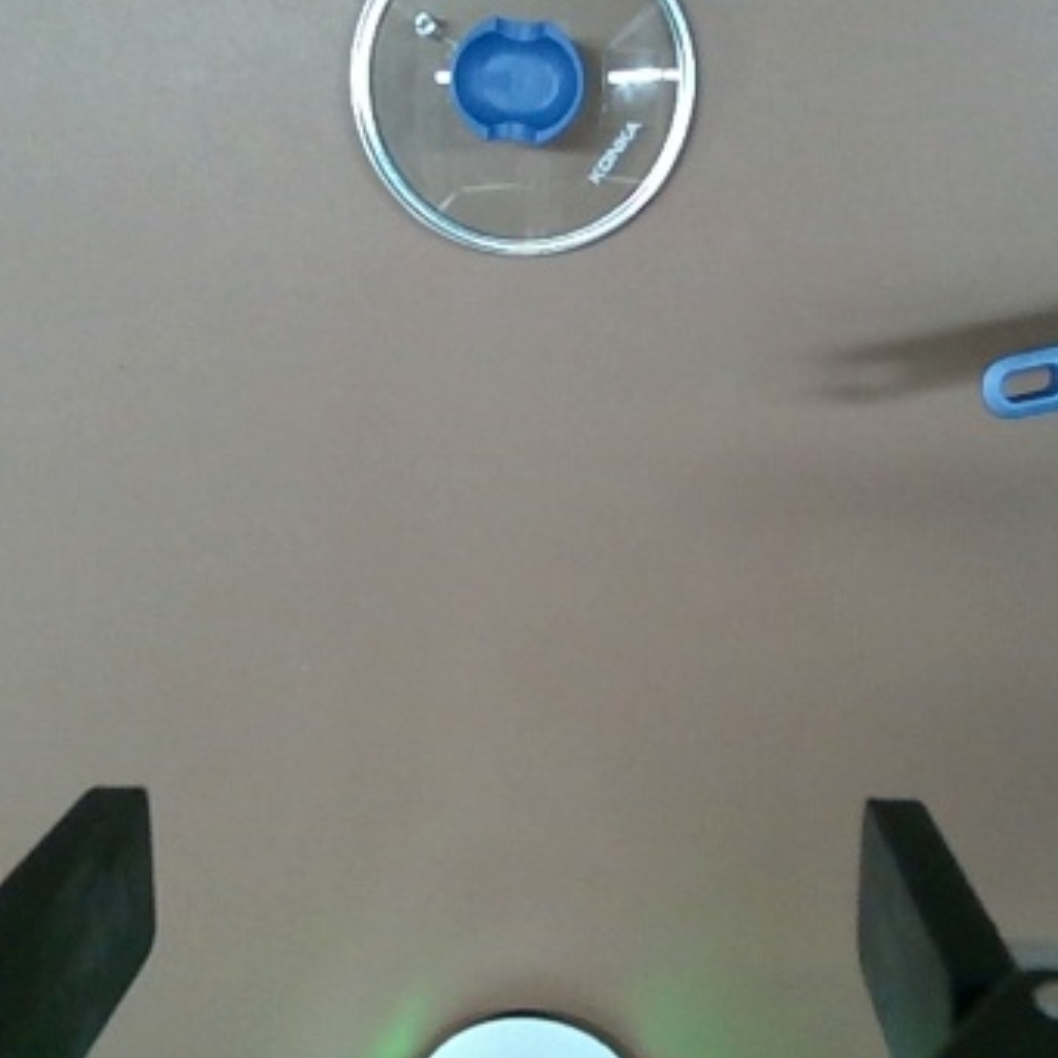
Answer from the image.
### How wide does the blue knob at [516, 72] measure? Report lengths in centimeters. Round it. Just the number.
6

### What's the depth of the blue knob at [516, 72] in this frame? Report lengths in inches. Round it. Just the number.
22

